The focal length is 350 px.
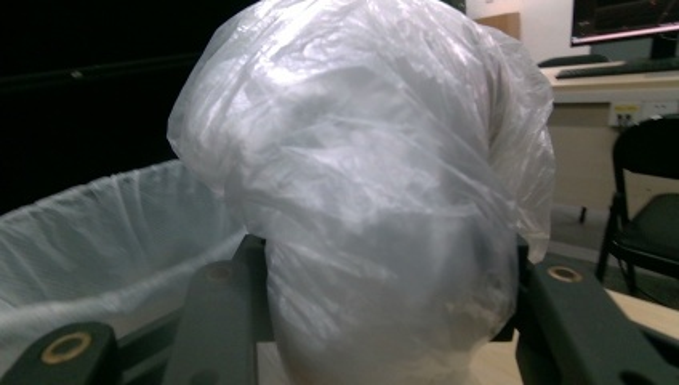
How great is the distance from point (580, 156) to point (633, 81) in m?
0.348

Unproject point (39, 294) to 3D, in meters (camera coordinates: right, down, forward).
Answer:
(-0.246, 0.083, 0.283)

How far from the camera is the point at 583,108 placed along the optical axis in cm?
139.1

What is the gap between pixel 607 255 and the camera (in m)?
1.005

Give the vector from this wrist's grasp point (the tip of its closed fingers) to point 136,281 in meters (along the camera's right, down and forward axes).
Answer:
(-0.202, 0.076, 0.219)

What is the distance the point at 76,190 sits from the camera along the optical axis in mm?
299

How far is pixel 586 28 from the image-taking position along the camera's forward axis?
4.610ft

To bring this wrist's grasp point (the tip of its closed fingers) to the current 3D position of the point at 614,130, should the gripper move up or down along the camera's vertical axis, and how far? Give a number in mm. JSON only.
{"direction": "up", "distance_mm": 251}

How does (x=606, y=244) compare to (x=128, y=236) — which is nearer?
(x=128, y=236)

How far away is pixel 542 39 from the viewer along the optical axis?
3.479 metres

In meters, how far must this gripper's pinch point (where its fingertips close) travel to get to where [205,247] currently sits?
0.283

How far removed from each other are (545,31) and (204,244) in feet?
13.567

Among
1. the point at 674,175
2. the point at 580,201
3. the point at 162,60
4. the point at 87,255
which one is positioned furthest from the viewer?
the point at 580,201

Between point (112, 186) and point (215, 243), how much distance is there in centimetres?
10.6

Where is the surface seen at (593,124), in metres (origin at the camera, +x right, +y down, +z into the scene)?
(1.026, -0.278, 1.385)

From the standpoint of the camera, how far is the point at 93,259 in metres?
0.308

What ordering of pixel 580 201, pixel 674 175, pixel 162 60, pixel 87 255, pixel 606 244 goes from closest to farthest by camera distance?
pixel 87 255 → pixel 674 175 → pixel 606 244 → pixel 162 60 → pixel 580 201

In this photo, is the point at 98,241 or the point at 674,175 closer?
the point at 98,241

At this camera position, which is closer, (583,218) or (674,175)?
(674,175)

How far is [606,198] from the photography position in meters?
1.456

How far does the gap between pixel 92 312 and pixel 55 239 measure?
0.232 ft

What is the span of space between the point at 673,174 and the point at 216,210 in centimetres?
105.2

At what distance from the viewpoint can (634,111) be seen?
47.38 inches

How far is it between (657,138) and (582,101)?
0.553m

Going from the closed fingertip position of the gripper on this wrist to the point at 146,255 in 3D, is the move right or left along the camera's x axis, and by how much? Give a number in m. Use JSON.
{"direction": "left", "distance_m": 0.194}

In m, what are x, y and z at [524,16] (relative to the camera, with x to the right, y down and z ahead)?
(1.914, -1.812, 3.540)

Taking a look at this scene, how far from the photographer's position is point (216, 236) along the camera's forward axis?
35.3 centimetres
